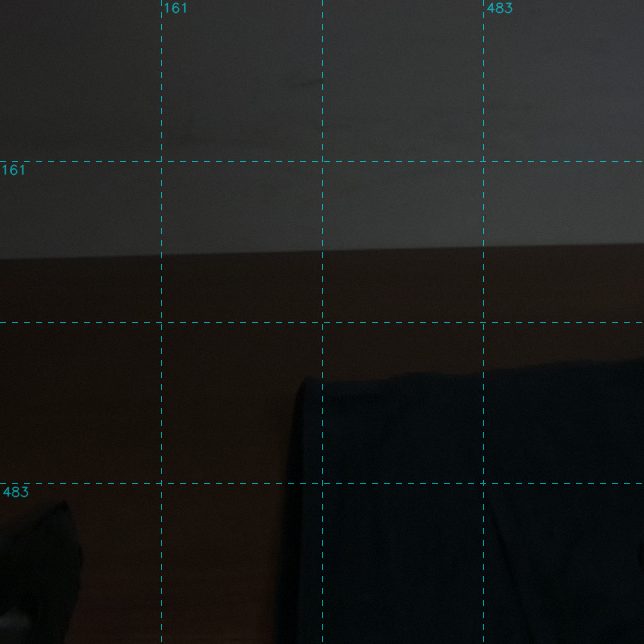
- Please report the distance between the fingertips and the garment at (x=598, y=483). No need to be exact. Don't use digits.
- Twenty-eight centimetres
